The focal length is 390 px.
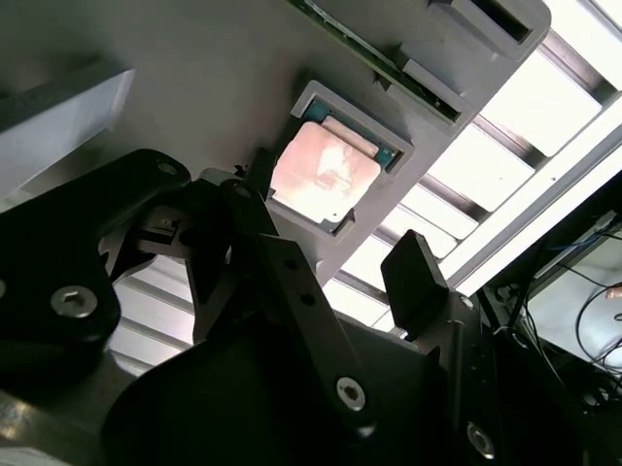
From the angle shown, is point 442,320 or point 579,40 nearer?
point 442,320

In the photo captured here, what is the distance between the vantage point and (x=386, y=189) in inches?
7.87

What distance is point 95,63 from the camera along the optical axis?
0.169 meters

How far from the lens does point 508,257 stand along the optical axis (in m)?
0.232

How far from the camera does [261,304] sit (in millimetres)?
83

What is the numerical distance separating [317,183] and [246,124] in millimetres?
44

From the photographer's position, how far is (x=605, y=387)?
154.4 cm

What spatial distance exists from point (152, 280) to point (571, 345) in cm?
151.6

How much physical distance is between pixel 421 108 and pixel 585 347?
5.098 feet

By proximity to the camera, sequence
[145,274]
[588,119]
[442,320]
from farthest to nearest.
[145,274] > [588,119] > [442,320]

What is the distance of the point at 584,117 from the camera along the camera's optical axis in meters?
0.184

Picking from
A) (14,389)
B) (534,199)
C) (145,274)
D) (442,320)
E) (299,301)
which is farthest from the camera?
(145,274)

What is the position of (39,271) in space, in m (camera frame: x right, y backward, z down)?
(-0.045, -0.063, 0.007)

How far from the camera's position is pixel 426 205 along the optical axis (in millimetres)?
214

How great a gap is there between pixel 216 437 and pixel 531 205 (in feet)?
0.697

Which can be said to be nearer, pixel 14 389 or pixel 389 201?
pixel 14 389

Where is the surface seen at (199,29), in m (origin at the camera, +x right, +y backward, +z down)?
(-0.046, -0.160, -0.085)

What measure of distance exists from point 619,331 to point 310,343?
161.8cm

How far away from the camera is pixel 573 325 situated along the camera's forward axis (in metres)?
1.259

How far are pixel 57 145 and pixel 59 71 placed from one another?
0.056 m

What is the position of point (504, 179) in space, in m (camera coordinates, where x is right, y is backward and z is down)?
(0.104, -0.203, -0.028)

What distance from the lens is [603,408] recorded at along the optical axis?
157.8 centimetres
